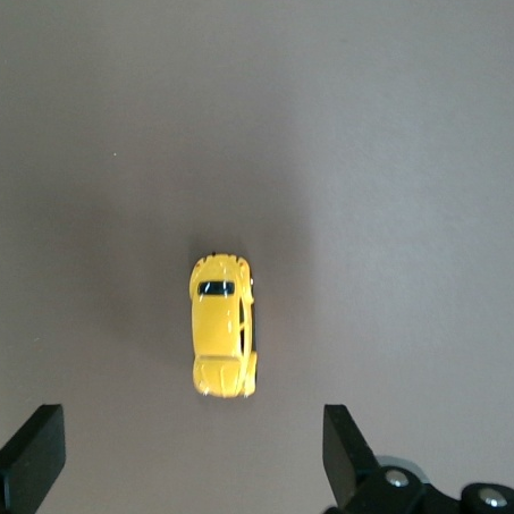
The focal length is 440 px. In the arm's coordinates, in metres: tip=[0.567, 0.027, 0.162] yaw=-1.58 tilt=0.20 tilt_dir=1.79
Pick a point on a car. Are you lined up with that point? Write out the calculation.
Car: at (224, 339)
Spot straight below the gripper: (251, 303)
Offset right in the picture ≈ -0.017 m
Offset up in the picture ≈ -0.020 m
Picture right, in the arm's axes = (cos(yaw), sin(yaw)) = (cos(-1.58), sin(-1.58)) = (-0.009, -1.000)
Picture up, in the arm's axes = (-sin(yaw), cos(yaw)) = (1.000, -0.009)
Move = offset right · picture right + offset up · picture up = -0.017 · (-0.009, -1.000) + (-0.020) · (1.000, -0.009) = (-0.020, 0.017) m
Goal = tip + move = (0.567, 0.027) + (-0.020, 0.017) = (0.547, 0.044) m
Length of the move = √((-0.020)² + 0.017²) = 0.026 m
Lined up (within 0.02 m)? 0.026 ≥ 0.02, so no
